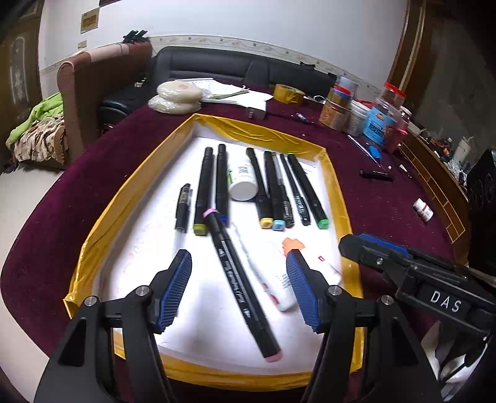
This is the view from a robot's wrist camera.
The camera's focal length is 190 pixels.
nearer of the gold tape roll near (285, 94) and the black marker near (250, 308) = The black marker.
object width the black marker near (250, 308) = 0.6 in.
